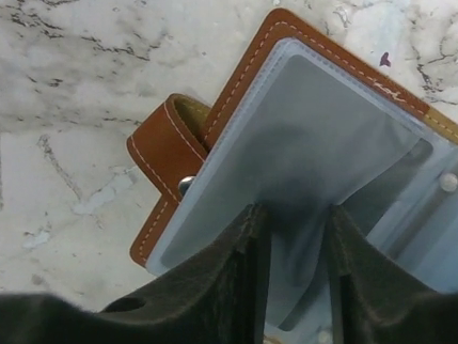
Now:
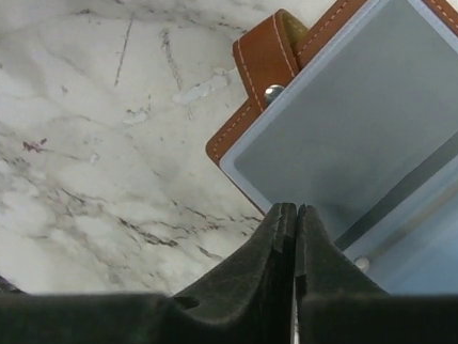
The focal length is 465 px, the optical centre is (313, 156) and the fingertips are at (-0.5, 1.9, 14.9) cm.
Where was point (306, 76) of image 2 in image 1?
[215, 158]
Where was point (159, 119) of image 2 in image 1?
[65, 234]
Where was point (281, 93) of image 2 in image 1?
[193, 181]
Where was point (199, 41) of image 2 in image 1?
[86, 142]
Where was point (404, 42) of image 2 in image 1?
[313, 104]
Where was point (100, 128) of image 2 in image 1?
out of view
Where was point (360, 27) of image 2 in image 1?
[261, 97]
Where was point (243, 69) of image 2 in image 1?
[146, 167]
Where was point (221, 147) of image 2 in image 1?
[146, 250]
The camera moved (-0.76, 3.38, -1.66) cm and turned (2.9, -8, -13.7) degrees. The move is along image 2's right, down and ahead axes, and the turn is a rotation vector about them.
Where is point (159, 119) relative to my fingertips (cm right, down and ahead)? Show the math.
In image 1: (65, 234)
Lens distortion: small
Corrected for the turn = (65, 234) rotated by (-2.9, 8, 13.7) degrees = (128, 202)
Disparity in y = 202 - 119 = 83 px
Pixels from centre = 202 - 156 = 46 px
Depth = (focal length * move down - pixels from centre * move ahead) / disparity = (465 * 3.38 - 46 * (-1.66)) / 83 = (1571.7 - (-76.36)) / 83 = 1648.06 / 83 = 19.9 cm
Right of the camera = (x - centre x) * depth / focal length = (159 - 313) * 19.9 / 465 = -6.6 cm
Down from the camera = (y - centre y) * depth / focal length = (119 - 156) * 19.9 / 465 = -1.6 cm
Offset = (right, down, depth) - fingertips = (-6.6, -1.6, 19.9) - (-0.5, 1.9, 14.9) = (-6.1, -3.5, 5.0) cm
Between the fingers? no
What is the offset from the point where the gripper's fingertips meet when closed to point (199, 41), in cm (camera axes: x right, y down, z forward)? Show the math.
In image 1: (86, 142)
Lens distortion: small
Corrected for the turn = (86, 142) rotated by (-2.9, 8, 13.7) degrees = (168, 123)
Disparity in y = 123 - 41 = 82 px
Pixels from centre = 123 - 156 = -33 px
Depth = (focal length * move down - pixels from centre * move ahead) / disparity = (465 * 3.38 - (-33) * (-1.66)) / 82 = (1571.7 - 54.78) / 82 = 1516.92 / 82 = 18.5 cm
Right of the camera = (x - centre x) * depth / focal length = (199 - 313) * 18.5 / 465 = -4.5 cm
Down from the camera = (y - centre y) * depth / focal length = (41 - 156) * 18.5 / 465 = -4.6 cm
Offset = (right, down, depth) - fingertips = (-4.5, -4.6, 18.5) - (-0.5, 1.9, 14.9) = (-4.0, -6.5, 3.6) cm
Between the fingers? no
